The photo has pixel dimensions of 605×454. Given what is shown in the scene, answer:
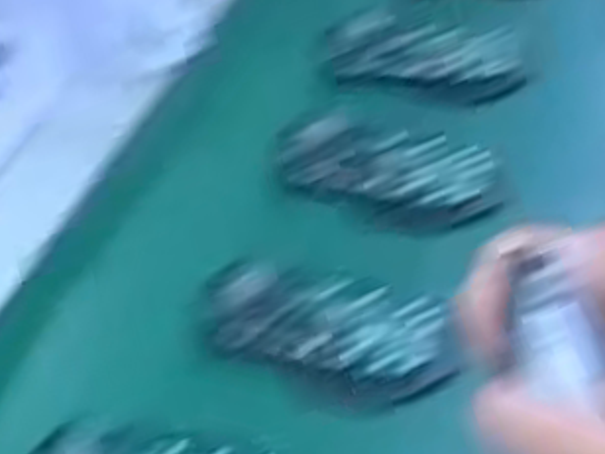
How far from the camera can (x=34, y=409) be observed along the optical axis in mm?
577

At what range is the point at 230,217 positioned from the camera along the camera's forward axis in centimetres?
70.1

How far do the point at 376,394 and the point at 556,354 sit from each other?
17.9 centimetres

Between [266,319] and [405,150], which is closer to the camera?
[266,319]

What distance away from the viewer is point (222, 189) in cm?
71.9

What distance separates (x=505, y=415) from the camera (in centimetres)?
43.1

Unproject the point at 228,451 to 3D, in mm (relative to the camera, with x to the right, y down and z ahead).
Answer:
(-30, 91, 565)

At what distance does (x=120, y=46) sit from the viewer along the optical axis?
829 millimetres

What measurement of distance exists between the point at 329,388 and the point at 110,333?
10.2cm

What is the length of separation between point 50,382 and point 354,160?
219 mm

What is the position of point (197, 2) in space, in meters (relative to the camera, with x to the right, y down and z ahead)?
(-0.064, -0.137, 0.860)

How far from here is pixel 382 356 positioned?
61.0 cm

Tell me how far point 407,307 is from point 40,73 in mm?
293

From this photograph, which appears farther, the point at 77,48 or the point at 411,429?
the point at 77,48

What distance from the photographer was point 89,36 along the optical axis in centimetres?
83.3

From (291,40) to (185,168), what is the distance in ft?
0.44

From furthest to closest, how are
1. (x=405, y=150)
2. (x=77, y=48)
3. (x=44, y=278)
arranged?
(x=77, y=48)
(x=405, y=150)
(x=44, y=278)

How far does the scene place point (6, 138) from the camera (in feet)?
2.49

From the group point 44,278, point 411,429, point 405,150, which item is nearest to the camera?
point 411,429

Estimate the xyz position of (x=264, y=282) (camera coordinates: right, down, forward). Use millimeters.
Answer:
(-18, 25, 641)

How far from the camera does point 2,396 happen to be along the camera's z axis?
1.931ft

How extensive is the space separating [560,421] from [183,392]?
21.0 cm

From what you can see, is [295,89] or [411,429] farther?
[295,89]
